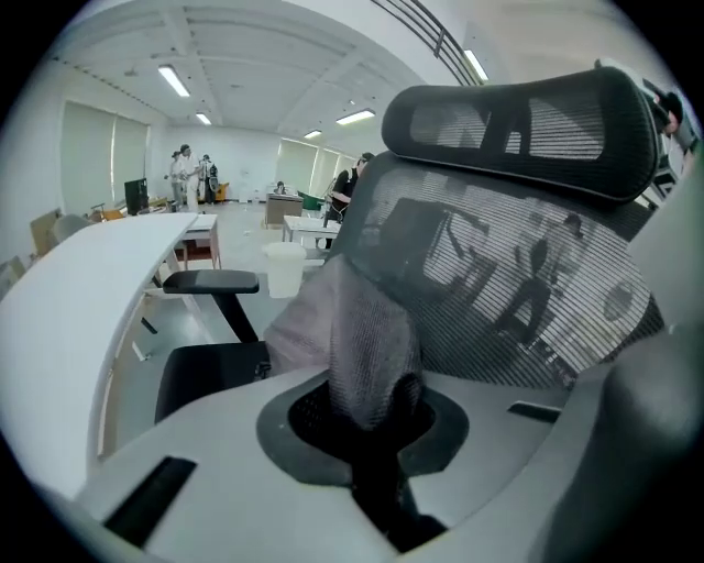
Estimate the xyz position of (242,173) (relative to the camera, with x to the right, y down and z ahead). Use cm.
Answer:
(-355.8, -344.2, 421.6)

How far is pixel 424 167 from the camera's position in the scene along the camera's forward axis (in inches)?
9.22

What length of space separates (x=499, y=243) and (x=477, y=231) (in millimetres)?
32

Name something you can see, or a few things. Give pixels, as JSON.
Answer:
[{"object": "bag", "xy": [369, 331]}]

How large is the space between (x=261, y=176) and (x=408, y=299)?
6372 mm

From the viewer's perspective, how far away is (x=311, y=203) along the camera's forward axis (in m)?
5.541

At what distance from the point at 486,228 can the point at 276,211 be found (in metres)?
3.739

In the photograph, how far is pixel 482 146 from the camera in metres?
0.144

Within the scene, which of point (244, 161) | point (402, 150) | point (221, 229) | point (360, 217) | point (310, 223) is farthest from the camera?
point (244, 161)

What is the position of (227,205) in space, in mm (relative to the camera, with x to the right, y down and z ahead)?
(-3968, -2364, 4236)

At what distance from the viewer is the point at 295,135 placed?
14.086 feet

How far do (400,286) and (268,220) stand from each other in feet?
12.043

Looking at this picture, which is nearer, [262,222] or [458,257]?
[458,257]

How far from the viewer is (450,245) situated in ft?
0.693

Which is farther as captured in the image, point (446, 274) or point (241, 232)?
point (241, 232)

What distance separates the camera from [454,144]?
17.1cm

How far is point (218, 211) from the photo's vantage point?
3.560 m

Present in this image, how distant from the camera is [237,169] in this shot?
4.066 m
